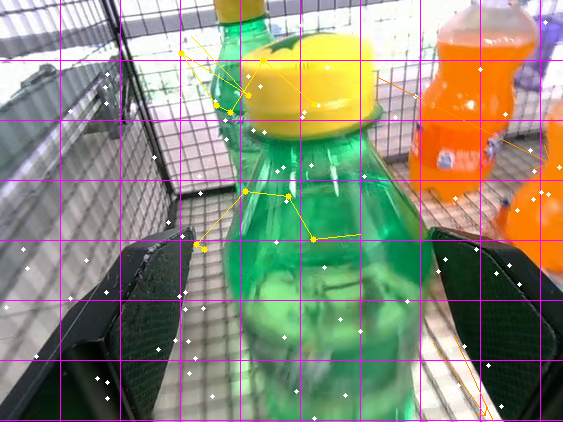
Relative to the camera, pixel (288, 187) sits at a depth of 0.08m.
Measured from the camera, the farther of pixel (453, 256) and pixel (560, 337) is pixel (453, 256).
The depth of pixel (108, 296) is 0.06m.
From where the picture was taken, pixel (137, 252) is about 0.07m away.
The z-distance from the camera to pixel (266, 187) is 0.09m.
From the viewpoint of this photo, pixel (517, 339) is 0.07m away.
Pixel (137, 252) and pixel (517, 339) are 0.08m apart.
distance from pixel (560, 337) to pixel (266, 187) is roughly 0.06m
